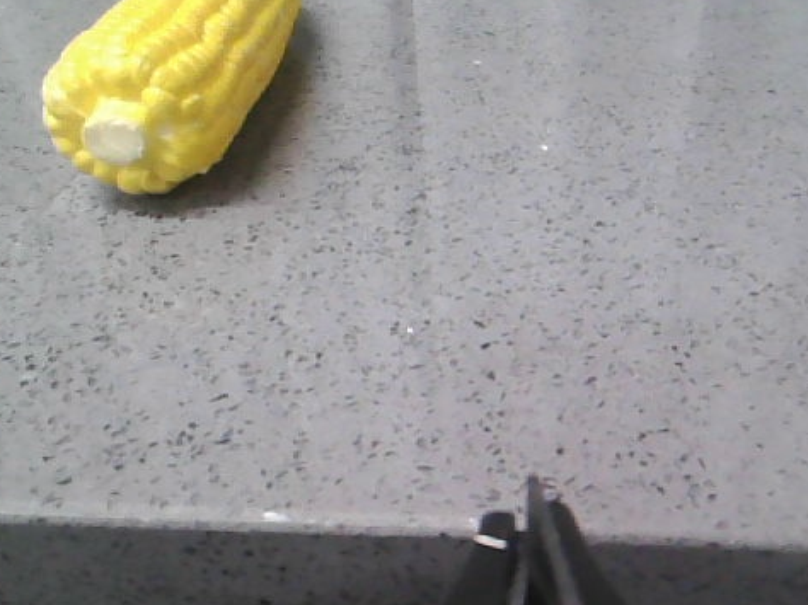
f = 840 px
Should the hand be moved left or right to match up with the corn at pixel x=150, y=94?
left
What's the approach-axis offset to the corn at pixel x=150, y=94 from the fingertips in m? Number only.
0.138
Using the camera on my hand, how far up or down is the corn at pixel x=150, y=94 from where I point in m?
up 0.054
